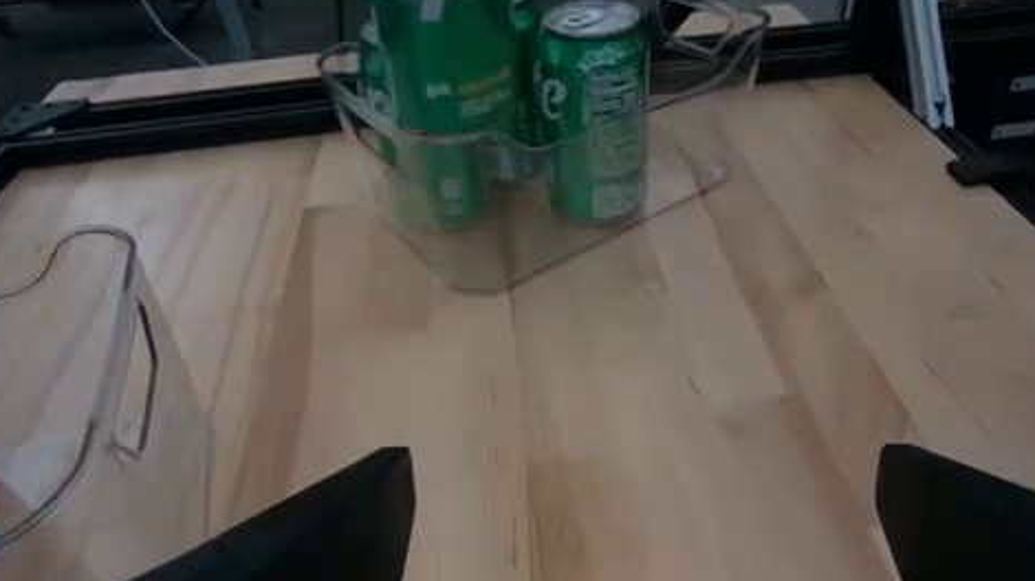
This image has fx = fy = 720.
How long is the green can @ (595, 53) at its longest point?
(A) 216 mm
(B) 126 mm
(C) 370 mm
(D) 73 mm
B
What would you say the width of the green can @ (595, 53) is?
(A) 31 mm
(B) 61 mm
B
